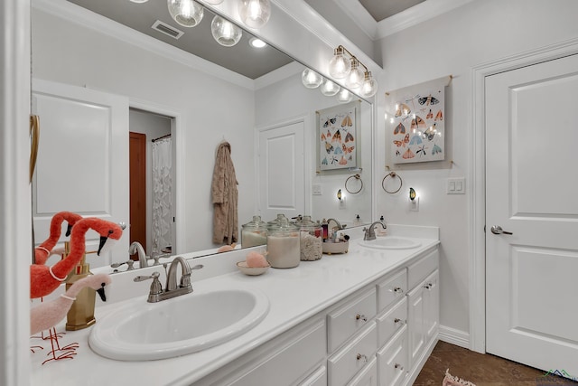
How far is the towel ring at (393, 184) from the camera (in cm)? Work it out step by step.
Edges: (392, 171), (392, 194)
True span ≈ 19.1 cm
Span in the image = 194 − 171 = 23 px
Focal length ≈ 290 px
Distance from the camera = focal length × true span ÷ span in the image = 290 × 19.1 ÷ 23 = 240.8 cm
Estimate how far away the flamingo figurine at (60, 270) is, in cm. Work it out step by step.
Edges: (30, 298), (121, 226)
True span ≈ 23.5 cm
Span in the image = √((121 − 30)² + (298 − 226)²) = 116 px
Distance from the camera = focal length × true span ÷ span in the image = 290 × 23.5 ÷ 116 = 58.8 cm
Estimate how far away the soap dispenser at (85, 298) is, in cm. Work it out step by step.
Edges: (69, 241), (72, 331)
True span ≈ 25.0 cm
Span in the image = √((72 − 69)² + (331 − 241)²) = 90 px
Distance from the camera = focal length × true span ÷ span in the image = 290 × 25.0 ÷ 90 = 80.6 cm
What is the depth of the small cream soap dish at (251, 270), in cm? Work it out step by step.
Edges: (236, 264), (268, 270)
True span ≈ 14.5 cm
Span in the image = √((268 − 236)² + (270 − 264)²) = 33 px
Distance from the camera = focal length × true span ÷ span in the image = 290 × 14.5 ÷ 33 = 127.4 cm
